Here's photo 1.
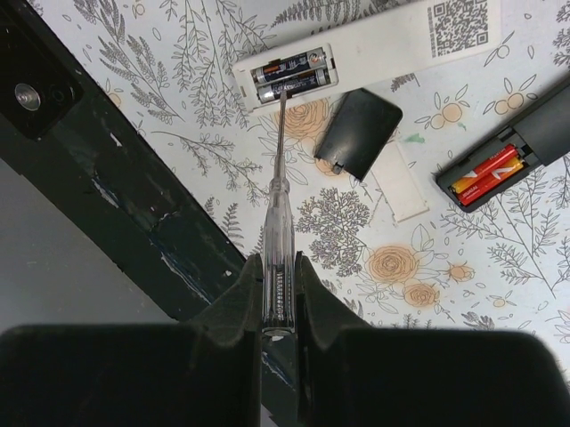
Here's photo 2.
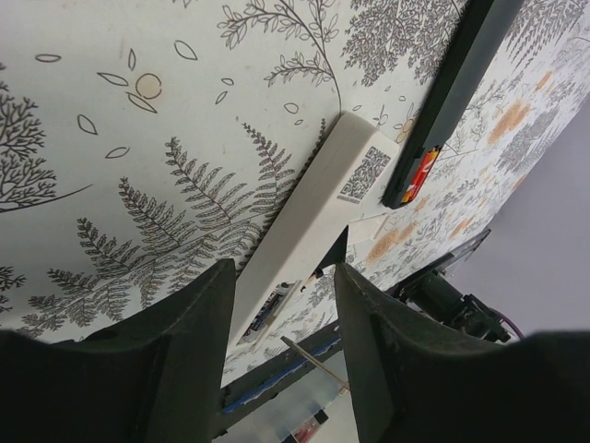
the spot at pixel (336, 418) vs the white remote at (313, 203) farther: the spot at pixel (336, 418)
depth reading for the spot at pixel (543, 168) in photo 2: 679 mm
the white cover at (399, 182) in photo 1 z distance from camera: 254 mm
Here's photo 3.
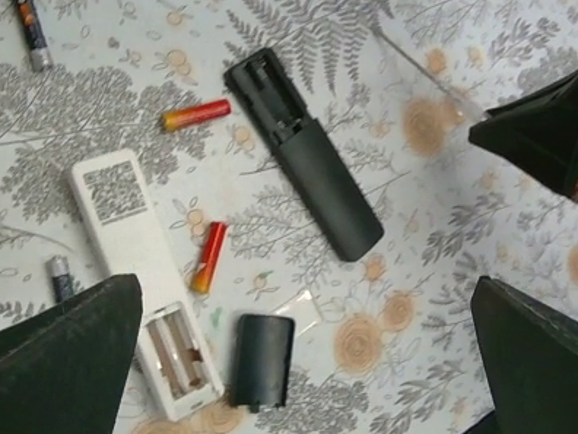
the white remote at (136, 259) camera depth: 308 mm
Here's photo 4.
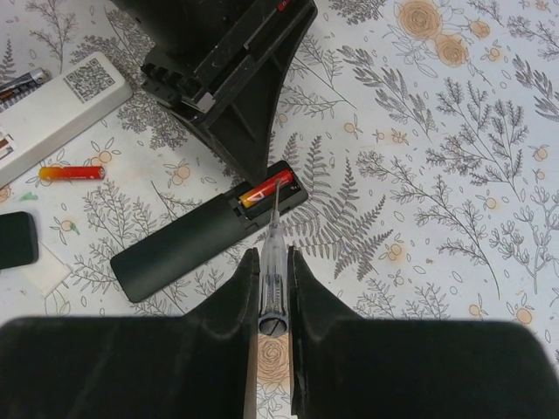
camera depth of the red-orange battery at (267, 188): 257 mm
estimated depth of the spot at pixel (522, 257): 280 mm
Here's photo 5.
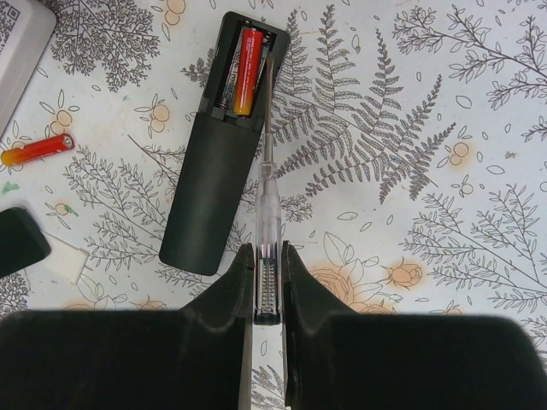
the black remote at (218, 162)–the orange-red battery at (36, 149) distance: 112 mm
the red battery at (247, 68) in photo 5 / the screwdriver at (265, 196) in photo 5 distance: 76 mm
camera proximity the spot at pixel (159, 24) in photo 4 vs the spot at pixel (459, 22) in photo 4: the spot at pixel (159, 24) in photo 4
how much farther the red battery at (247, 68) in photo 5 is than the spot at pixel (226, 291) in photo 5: 86 mm
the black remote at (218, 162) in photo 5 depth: 192 mm
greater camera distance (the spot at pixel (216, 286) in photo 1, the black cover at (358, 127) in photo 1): the spot at pixel (216, 286) in photo 1
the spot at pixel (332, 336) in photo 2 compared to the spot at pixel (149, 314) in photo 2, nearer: the spot at pixel (149, 314) in photo 2
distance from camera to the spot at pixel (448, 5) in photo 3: 459 mm
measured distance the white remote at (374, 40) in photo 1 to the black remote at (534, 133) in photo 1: 114 mm
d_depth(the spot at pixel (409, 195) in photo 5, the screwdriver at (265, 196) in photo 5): 54 mm
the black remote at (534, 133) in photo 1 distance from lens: 210 mm
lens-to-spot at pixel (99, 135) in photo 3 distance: 323 mm
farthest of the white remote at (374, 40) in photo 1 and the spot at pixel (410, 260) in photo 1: the spot at pixel (410, 260) in photo 1
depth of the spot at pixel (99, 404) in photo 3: 124 mm
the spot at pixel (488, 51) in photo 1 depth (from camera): 203 mm
